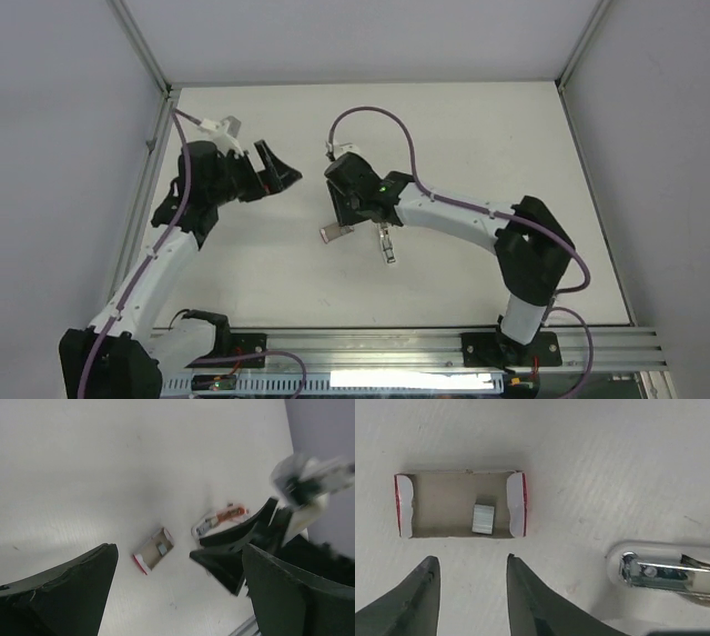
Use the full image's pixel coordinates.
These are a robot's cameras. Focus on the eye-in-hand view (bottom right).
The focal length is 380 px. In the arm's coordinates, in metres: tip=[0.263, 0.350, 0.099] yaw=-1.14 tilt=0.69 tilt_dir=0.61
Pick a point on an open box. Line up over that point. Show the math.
Open box: at (419, 505)
Spot straight below the gripper: (493, 524)
Offset right in the picture ≈ -0.044 m
Offset up in the picture ≈ 0.010 m
Picture right, in the arm's axes = (cos(yaw), sin(yaw)) = (cos(-1.14), sin(-1.14)) = (0.418, -0.909)
Picture up, in the arm's axes = (-sin(yaw), cos(yaw)) = (0.909, 0.418)
Move = offset right × picture right + offset up × picture up = -0.044 × (0.418, -0.909) + 0.010 × (0.909, 0.418) = (-0.009, 0.044) m
Goal = tip + move = (0.263, 0.350) + (-0.009, 0.044) = (0.254, 0.394) m
Length of the move = √((-0.009)² + 0.044²) = 0.045 m
Already lined up (within 0.02 m)? 0.045 ≥ 0.02, so no
